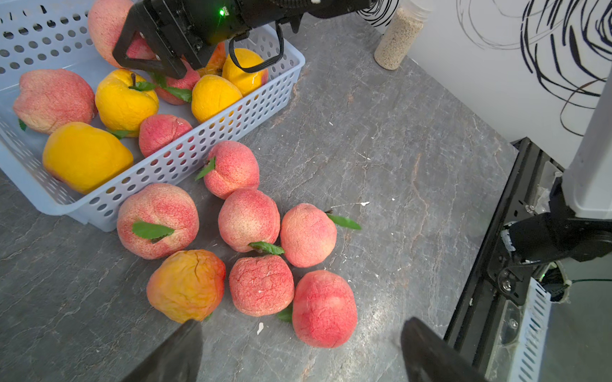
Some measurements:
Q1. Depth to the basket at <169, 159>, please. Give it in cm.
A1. 25.9cm.

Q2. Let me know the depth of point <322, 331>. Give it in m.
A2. 0.228m.

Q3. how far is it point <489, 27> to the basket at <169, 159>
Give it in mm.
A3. 676mm.

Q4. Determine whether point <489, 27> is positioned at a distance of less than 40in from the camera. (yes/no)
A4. Yes.

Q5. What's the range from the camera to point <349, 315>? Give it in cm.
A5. 23.6cm.

